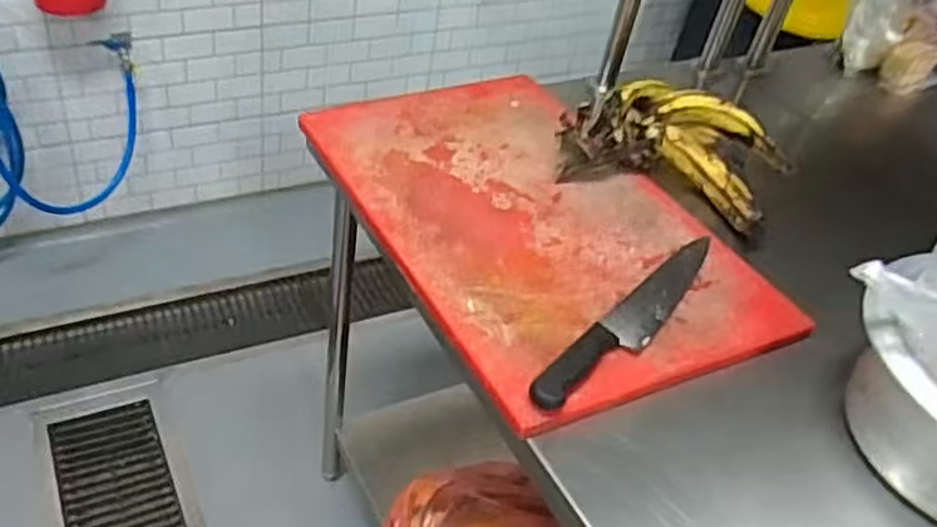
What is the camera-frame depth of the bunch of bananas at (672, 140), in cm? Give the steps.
Edges: (583, 103), (785, 169)
Physical size across the view ≈ 27.9 cm
Size in the image = √((785 - 583)² + (169 - 103)²) = 213 px
Focal length ≈ 780 px
Distance = focal length × physical size / size in the image = 780 × 27.9 / 213 = 102.2 cm
